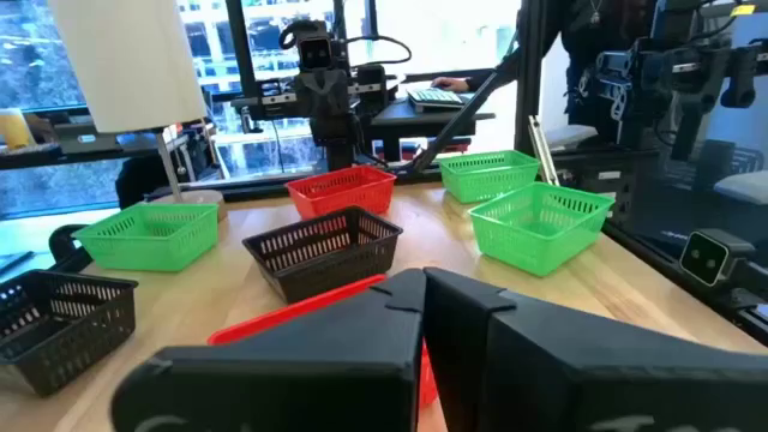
[INFO] lateral and vertical TCP move to the black basket @ 49,342 (cm): 28.3 to the left, then 14.4 down
[INFO] the black basket @ 49,342 along-axis offset from the jaw tips (cm): 16.1
